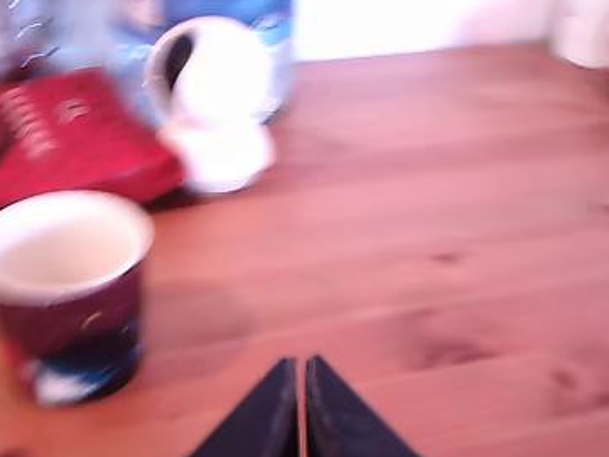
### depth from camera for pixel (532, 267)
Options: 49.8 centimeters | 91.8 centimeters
49.8 centimeters

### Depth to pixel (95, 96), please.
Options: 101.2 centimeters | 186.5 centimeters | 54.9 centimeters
54.9 centimeters

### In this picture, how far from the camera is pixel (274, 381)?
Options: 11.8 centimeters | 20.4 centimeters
11.8 centimeters

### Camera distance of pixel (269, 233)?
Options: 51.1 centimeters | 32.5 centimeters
51.1 centimeters

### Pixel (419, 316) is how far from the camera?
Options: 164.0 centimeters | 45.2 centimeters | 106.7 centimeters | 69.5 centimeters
45.2 centimeters

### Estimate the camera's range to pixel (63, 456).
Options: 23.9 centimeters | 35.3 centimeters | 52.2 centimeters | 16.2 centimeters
35.3 centimeters

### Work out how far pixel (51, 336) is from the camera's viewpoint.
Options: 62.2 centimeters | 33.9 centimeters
33.9 centimeters

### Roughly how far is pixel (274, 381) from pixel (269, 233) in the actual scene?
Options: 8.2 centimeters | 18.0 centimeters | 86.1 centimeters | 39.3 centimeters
39.3 centimeters

